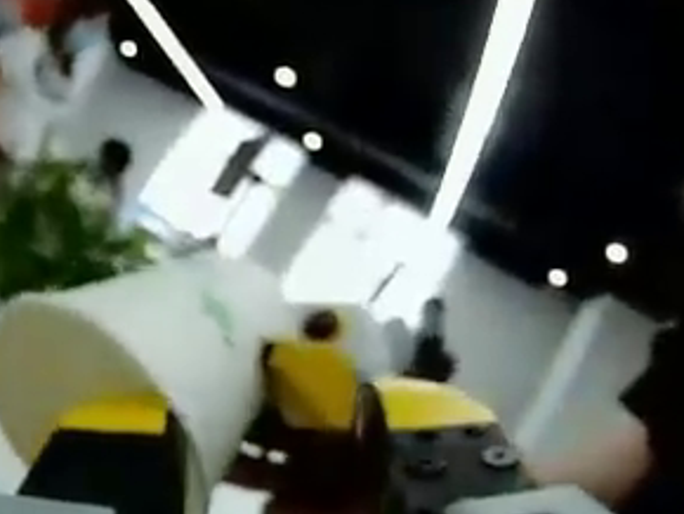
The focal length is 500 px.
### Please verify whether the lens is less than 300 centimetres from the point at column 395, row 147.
no

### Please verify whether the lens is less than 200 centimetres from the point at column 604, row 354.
no

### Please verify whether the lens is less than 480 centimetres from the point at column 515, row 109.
yes

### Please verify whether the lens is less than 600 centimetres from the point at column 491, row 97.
yes

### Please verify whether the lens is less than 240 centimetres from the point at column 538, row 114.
no

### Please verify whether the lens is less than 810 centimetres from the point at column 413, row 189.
yes

